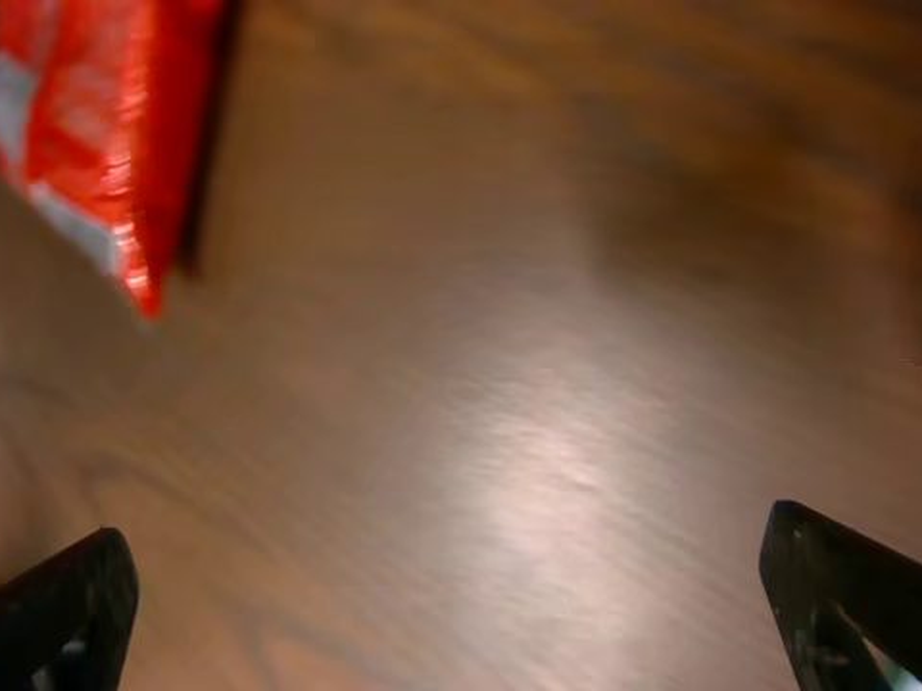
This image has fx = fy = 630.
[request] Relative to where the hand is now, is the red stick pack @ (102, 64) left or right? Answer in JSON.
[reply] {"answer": "left"}
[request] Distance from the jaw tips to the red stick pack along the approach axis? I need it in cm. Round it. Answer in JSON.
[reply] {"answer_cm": 14}
